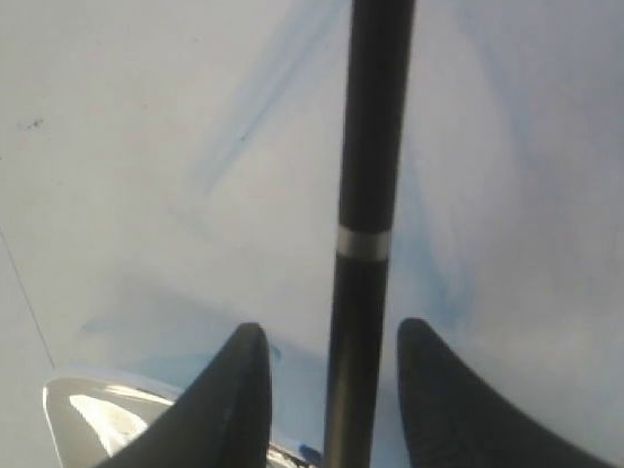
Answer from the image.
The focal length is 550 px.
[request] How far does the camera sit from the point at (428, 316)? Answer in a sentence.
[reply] The range from the camera to the point at (428, 316) is 13.7 cm.
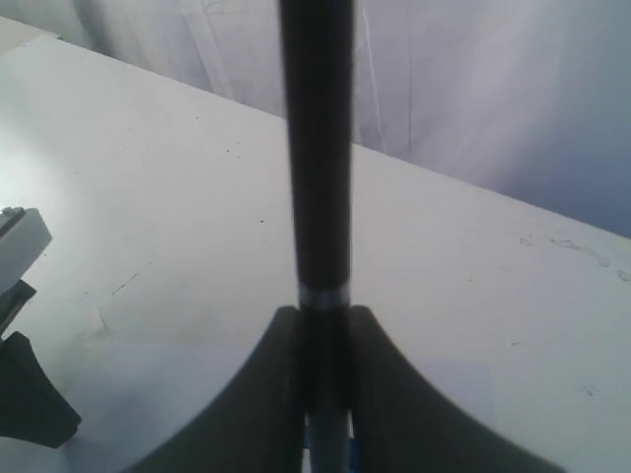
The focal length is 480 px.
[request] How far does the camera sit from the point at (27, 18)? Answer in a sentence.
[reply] The range from the camera to the point at (27, 18) is 136.7 cm.
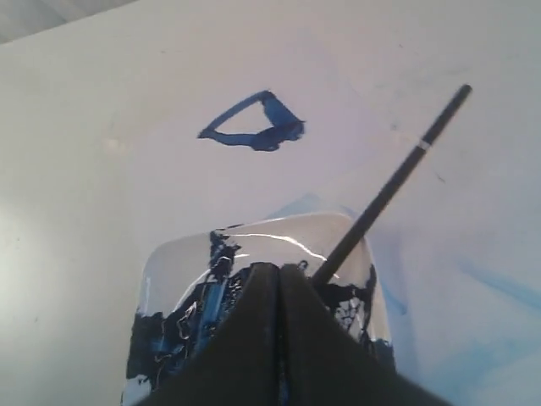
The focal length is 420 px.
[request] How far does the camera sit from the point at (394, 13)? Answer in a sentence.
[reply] The range from the camera to the point at (394, 13) is 45.1 cm.
